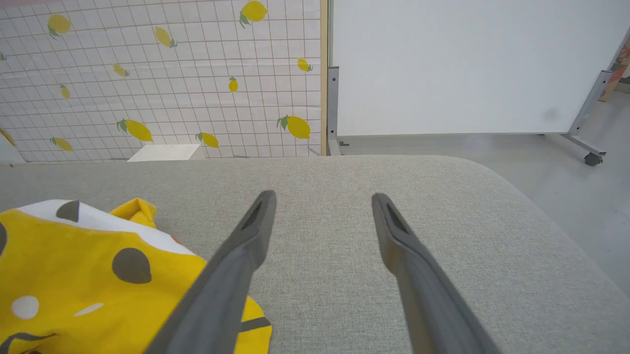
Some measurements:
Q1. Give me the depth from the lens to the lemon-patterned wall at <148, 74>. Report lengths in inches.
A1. 30.0

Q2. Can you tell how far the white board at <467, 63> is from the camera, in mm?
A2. 920

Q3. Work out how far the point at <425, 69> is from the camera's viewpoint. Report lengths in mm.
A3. 932

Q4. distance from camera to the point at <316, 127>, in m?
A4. 0.875

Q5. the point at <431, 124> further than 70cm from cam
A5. Yes

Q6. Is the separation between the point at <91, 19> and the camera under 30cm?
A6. No

